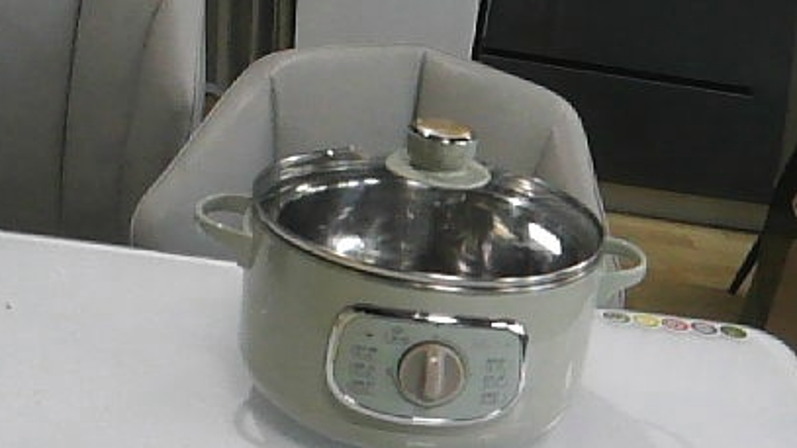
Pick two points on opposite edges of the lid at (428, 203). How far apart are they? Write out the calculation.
Real size ≈ 23.2 cm
Endpoints: (263, 173), (602, 235)
Size in pixels = √((602 - 263)² + (235 - 173)²) = 345 px
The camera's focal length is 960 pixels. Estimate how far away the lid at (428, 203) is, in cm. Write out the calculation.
Depth = focal length × real size / size in pixels = 960 × 23.2 / 345 = 64.6 cm
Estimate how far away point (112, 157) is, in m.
1.392
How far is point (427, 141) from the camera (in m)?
0.617
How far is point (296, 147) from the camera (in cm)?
97.4
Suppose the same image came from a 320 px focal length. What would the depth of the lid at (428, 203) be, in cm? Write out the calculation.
Depth = focal length × real size / size in pixels = 320 × 23.2 / 345 = 21.5 cm
